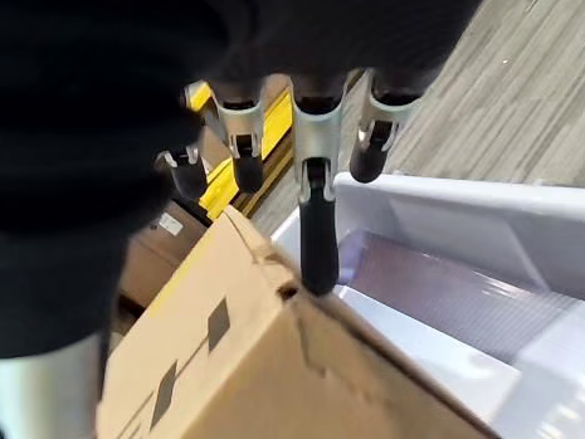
[request] What's the 3D distance the spot at pixel (330, 32) to the spot at pixel (317, 289)?
[reply] 8.5 cm
[request] Estimate the camera's range to the spot at pixel (330, 32).
[reply] 7.9 cm
[request] Depth reading at the spot at pixel (208, 408)?
[reply] 13.1 cm
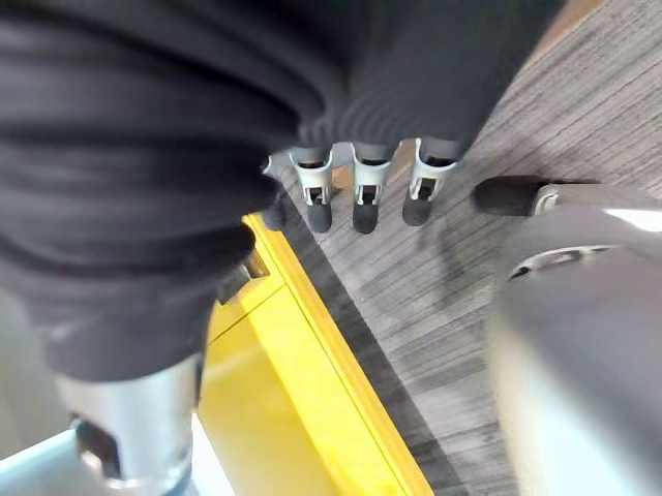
[request] What's the 3D distance the spot at pixel (581, 137) to the spot at pixel (270, 303)?
[reply] 56.2 cm
[request] Estimate the camera's range to the spot at pixel (652, 400).
[reply] 9.9 cm
[request] Depth reading at the spot at pixel (481, 79)?
[reply] 7.7 cm
